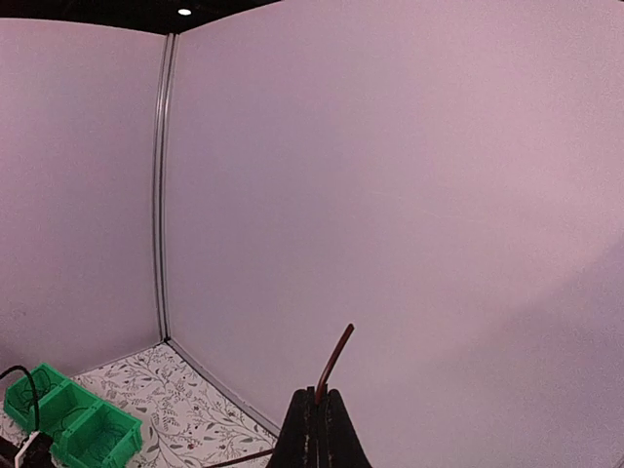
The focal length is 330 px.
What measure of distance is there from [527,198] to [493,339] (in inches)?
7.91

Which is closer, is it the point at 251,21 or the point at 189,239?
the point at 251,21

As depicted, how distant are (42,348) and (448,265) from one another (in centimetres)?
102.1

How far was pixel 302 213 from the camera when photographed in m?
0.583

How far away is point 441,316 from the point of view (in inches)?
17.82

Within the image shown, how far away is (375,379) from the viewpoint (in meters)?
0.539

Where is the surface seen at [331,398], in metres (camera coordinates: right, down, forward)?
(0.005, 0.046, 0.084)

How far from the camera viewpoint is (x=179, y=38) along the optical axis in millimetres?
758

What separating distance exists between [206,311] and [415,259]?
58.9 centimetres

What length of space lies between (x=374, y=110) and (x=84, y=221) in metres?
0.756

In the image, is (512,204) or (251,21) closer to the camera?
(512,204)

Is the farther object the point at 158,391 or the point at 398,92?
the point at 158,391

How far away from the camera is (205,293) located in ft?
2.699

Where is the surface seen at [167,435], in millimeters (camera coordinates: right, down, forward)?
(-345, 480, 632)

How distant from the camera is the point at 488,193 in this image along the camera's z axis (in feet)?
1.277

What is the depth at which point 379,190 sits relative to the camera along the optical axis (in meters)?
0.487

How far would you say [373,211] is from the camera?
19.60 inches
